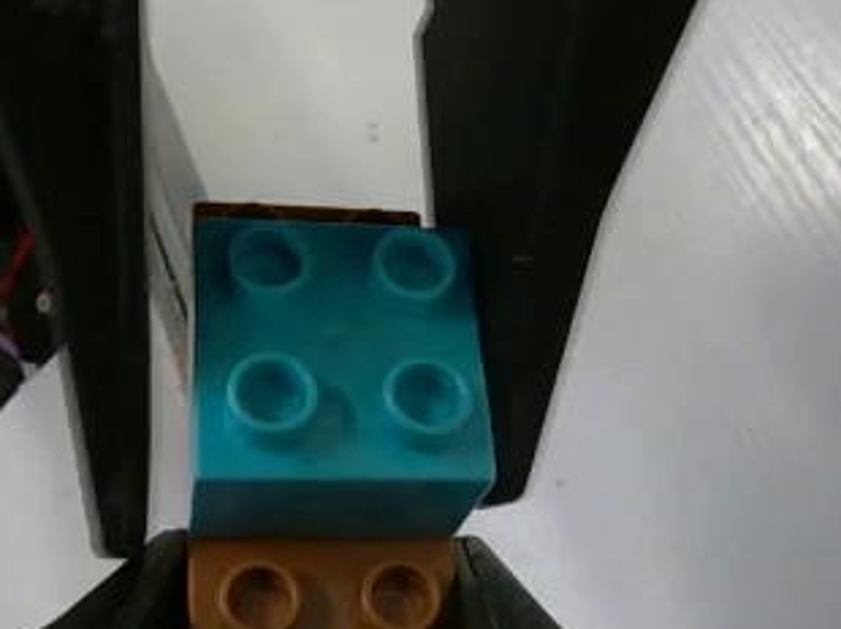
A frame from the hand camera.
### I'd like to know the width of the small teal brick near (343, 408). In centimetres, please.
Around 3.0 centimetres across.

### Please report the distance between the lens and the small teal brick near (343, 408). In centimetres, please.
Roughly 11.1 centimetres from the viewpoint.

